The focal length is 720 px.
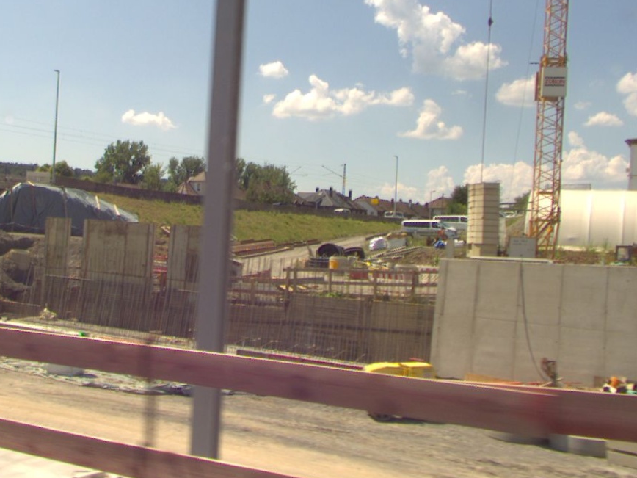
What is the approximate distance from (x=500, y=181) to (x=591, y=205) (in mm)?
18423

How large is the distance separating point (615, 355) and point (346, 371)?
27.4 ft

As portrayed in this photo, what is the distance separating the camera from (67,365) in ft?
64.1

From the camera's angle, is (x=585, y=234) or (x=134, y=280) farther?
(x=585, y=234)

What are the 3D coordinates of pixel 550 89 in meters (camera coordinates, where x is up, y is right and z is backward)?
(7.57, 11.85, -41.30)

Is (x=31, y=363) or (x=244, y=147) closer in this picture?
(x=244, y=147)

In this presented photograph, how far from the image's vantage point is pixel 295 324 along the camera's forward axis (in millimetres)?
32421

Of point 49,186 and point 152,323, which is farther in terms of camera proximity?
point 49,186

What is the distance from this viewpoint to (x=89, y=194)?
2134 inches

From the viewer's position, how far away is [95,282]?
34537 millimetres

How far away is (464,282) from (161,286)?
15121 mm

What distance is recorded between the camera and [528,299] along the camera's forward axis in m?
26.4

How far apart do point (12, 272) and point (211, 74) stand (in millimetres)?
37344

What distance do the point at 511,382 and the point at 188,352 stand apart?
11.8 meters

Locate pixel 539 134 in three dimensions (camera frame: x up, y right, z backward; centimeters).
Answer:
(542, 1156, -4226)

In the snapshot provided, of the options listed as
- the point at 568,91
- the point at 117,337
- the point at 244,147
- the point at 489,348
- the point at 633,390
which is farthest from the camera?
the point at 568,91

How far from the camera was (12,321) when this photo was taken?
109 feet

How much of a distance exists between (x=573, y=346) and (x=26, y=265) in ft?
96.3

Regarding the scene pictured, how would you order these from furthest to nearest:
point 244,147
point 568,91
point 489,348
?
point 568,91, point 489,348, point 244,147

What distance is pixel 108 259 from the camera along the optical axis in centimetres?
3432

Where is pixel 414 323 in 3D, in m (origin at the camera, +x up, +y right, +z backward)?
(-3.32, 3.70, -31.01)

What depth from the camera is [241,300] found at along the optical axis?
33774mm

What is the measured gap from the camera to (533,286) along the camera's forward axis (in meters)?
26.4
